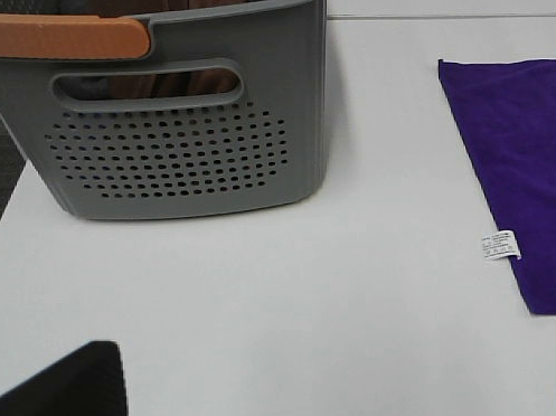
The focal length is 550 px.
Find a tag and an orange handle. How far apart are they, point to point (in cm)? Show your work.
Tag: pixel (501, 245), depth ≈ 45.5 cm
Orange handle: pixel (68, 37), depth ≈ 31.4 cm
Offset in the image plane ≈ 30.9 cm
Depth offset = 45.5 - 31.4 = 14.1 cm
Straight-line distance = √(offset in the image plane² + depth offset²) = √(30.9² + 14.1²) = 34.0 cm
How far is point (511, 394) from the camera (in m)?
0.377
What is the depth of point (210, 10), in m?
0.321
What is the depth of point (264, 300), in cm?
42.1
